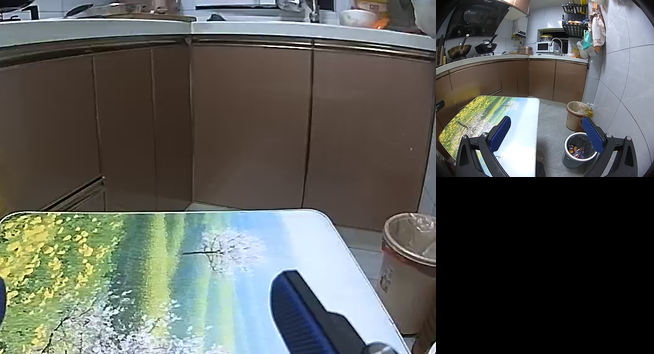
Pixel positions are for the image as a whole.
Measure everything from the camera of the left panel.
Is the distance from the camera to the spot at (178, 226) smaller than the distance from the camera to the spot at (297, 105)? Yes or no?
Yes
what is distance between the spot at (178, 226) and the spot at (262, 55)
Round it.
About 3 feet
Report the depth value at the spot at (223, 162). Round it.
About 5 feet
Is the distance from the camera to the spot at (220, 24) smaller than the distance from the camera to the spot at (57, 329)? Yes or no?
No
